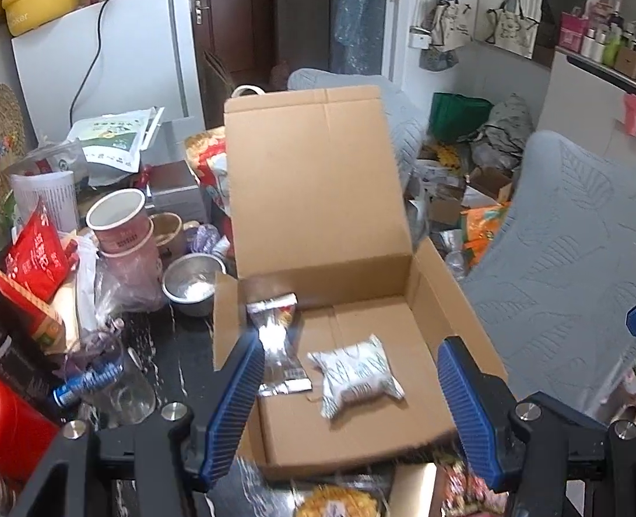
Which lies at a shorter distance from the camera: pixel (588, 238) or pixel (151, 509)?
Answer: pixel (151, 509)
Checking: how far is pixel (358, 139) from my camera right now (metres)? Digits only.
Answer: 0.472
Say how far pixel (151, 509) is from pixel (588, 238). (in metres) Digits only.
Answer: 0.699
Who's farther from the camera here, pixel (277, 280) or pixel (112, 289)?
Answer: pixel (277, 280)
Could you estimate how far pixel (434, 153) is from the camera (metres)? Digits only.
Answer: 2.163
